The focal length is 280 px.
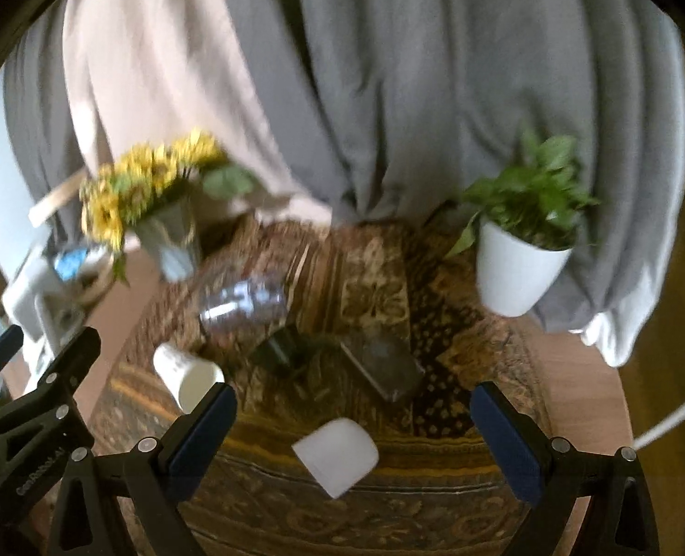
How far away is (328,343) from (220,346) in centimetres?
16.3

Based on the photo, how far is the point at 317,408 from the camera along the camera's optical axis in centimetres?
31.1

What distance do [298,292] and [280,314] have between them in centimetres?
6.3

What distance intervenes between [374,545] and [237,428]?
0.21 metres

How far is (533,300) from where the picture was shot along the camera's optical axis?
0.36 metres

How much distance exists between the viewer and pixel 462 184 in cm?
43.6

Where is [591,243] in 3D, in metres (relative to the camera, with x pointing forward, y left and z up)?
(0.275, -0.337, 0.057)

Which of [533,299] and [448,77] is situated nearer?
[448,77]

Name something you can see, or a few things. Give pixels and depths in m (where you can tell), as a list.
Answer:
- plain white cup [336, 457]: 0.213 m
- dark cup [281, 349]: 0.318 m
- dark glass [381, 367]
- potted plant [518, 271]: 0.319 m

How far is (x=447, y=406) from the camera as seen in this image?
11.75 inches

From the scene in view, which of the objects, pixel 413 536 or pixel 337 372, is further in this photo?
pixel 337 372

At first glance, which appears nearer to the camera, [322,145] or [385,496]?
[385,496]

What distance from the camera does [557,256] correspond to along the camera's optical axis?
0.920 feet

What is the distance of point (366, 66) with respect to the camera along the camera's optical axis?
32.7 centimetres

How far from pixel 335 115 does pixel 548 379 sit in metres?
0.49

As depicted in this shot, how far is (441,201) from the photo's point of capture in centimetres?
42.0

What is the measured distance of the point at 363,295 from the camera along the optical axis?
1.470 feet

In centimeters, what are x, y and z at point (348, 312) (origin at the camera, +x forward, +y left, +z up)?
(42.3, -1.0, -5.1)
